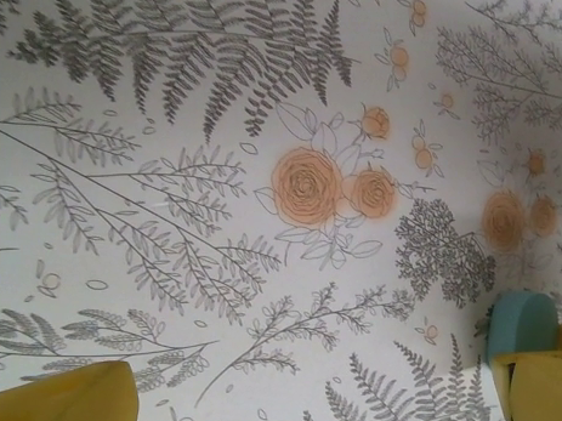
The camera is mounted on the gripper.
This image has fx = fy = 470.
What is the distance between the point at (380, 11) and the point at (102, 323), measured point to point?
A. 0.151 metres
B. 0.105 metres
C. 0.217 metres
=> C
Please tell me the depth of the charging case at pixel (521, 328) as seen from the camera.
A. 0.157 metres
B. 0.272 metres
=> B
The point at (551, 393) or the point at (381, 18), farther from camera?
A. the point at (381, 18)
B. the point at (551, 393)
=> A
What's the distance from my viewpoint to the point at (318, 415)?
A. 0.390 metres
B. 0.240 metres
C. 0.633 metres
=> B
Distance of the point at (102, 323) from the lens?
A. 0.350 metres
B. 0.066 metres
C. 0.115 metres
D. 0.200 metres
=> D
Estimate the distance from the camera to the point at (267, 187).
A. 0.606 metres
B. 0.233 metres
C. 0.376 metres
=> B
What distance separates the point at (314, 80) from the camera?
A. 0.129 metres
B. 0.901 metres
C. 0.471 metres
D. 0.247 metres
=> D
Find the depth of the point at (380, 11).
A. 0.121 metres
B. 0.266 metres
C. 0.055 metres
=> B
